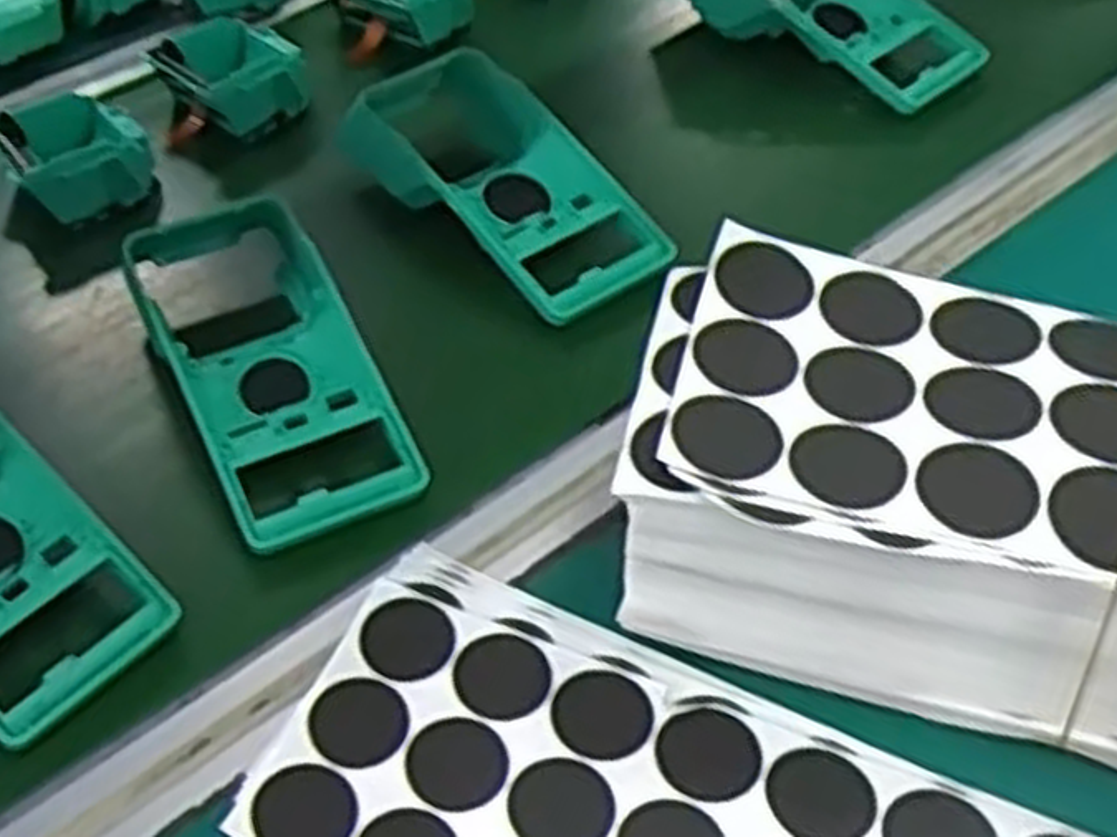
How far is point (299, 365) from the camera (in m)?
0.547
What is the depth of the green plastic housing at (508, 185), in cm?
65.3
